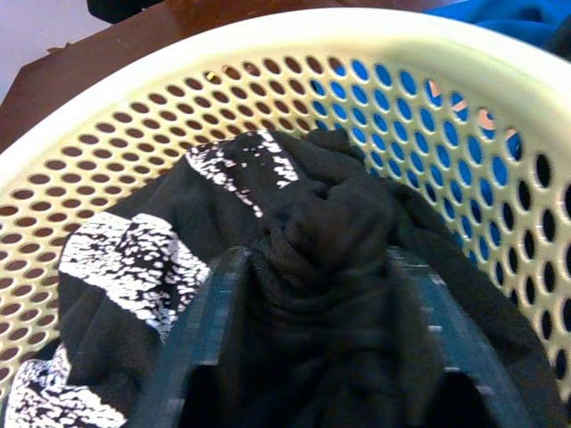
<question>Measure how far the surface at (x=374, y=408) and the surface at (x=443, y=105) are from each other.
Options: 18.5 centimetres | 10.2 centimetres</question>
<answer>10.2 centimetres</answer>
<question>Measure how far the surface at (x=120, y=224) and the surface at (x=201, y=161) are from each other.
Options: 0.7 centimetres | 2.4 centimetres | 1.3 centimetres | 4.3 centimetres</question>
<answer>4.3 centimetres</answer>
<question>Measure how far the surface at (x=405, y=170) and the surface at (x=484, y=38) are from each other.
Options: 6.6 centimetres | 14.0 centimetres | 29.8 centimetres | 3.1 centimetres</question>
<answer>6.6 centimetres</answer>
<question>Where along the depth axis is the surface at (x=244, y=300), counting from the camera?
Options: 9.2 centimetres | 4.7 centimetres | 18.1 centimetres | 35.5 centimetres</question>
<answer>9.2 centimetres</answer>
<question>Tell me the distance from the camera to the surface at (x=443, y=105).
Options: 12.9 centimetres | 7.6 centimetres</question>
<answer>12.9 centimetres</answer>
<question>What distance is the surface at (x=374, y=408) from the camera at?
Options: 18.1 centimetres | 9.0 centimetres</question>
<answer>9.0 centimetres</answer>
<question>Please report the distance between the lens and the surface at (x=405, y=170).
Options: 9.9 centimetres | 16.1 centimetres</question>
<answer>16.1 centimetres</answer>
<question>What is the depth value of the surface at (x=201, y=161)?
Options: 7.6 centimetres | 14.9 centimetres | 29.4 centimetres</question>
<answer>14.9 centimetres</answer>
